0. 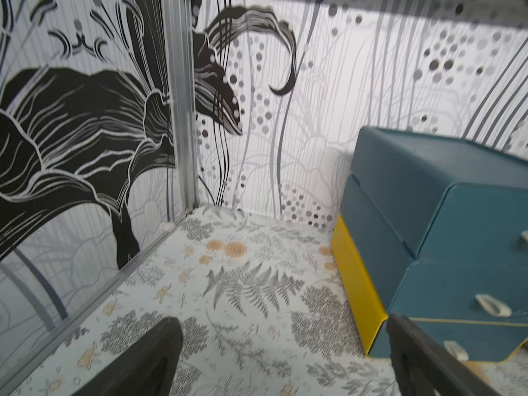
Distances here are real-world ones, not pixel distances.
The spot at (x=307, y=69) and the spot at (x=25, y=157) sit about 405 mm from each other.
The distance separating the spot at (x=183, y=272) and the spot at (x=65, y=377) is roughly 149 mm.
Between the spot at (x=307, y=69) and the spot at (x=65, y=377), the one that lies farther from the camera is the spot at (x=307, y=69).
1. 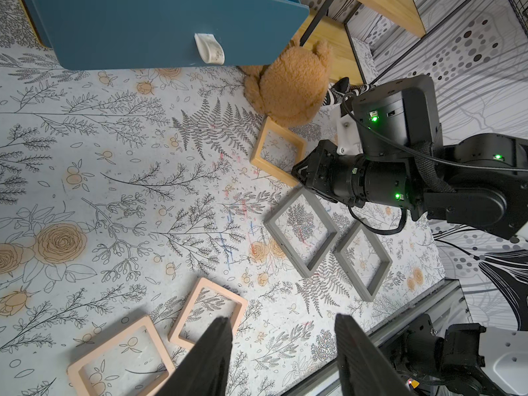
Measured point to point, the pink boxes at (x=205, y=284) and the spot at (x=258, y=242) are 101 mm apart.
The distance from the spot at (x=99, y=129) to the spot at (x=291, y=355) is 384 mm.
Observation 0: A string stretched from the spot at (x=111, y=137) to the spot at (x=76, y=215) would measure 112 mm.
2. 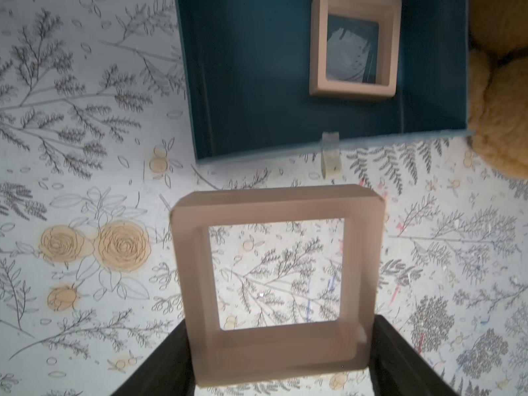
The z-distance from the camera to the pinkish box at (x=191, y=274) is 74 mm.
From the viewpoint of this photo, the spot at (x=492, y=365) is 248 mm away.
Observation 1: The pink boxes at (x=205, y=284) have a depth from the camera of 278 mm.
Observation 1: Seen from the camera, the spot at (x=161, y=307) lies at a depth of 267 mm.
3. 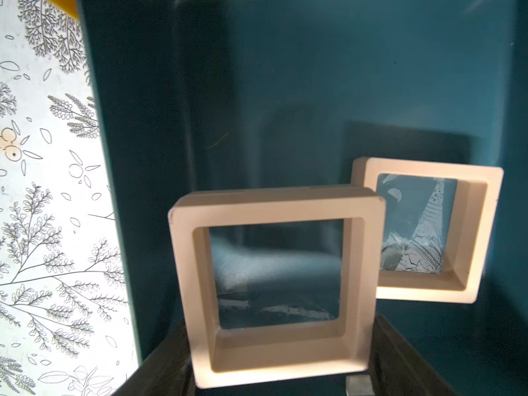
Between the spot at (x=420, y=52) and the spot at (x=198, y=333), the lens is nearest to the spot at (x=198, y=333).
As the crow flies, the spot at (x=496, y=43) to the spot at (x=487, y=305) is 146 mm.
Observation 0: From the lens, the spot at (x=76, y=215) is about 322 mm away.
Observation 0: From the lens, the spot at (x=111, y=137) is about 343 mm away.
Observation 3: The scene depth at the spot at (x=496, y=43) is 112 mm.
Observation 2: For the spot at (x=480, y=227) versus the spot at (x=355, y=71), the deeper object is the spot at (x=480, y=227).
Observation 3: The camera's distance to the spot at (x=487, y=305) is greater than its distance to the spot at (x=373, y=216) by 63 mm.
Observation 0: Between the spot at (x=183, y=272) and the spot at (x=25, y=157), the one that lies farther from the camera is the spot at (x=183, y=272).
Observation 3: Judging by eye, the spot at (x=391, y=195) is 126 mm from the camera.
